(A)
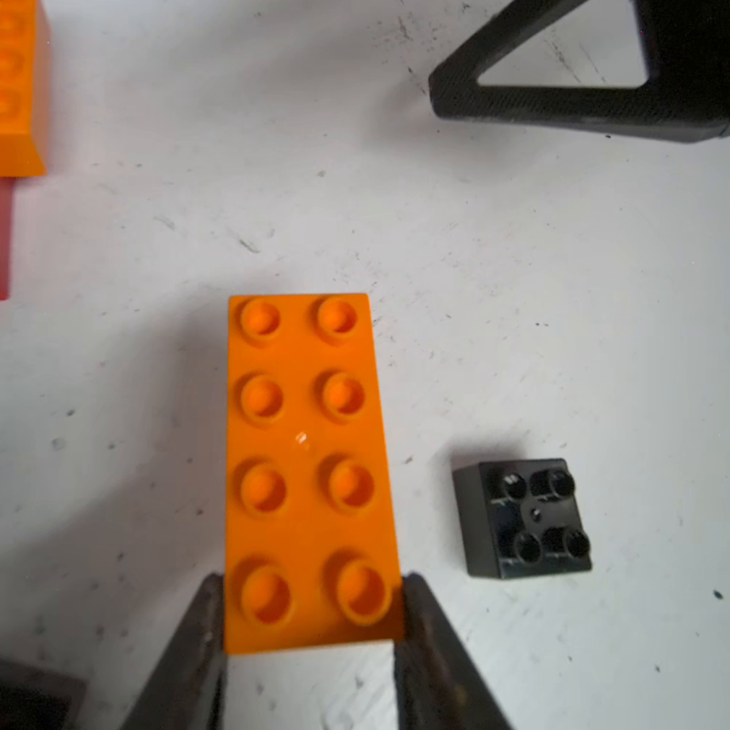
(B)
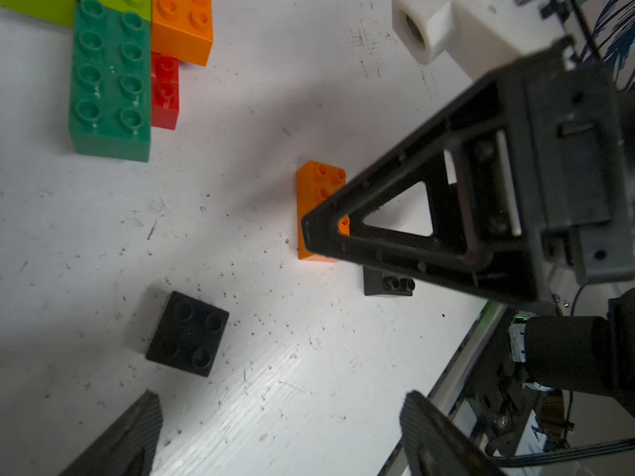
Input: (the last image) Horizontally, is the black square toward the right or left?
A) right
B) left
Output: B
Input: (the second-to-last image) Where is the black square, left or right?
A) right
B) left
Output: A
